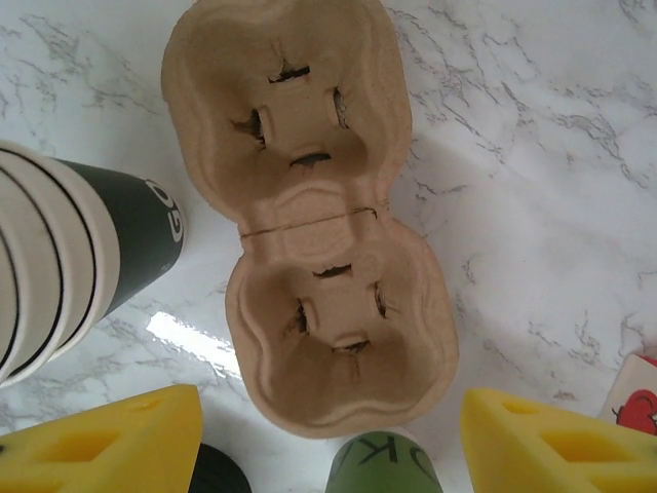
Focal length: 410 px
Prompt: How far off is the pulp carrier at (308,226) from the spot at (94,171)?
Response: 0.099 m

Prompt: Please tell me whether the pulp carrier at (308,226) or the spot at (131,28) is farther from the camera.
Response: the spot at (131,28)

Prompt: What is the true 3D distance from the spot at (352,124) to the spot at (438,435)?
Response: 0.204 m

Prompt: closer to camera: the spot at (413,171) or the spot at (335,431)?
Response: the spot at (335,431)

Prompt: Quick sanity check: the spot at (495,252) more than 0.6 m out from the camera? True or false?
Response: false

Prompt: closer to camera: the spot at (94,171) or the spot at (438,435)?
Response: the spot at (94,171)

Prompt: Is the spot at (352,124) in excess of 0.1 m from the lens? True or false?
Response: true

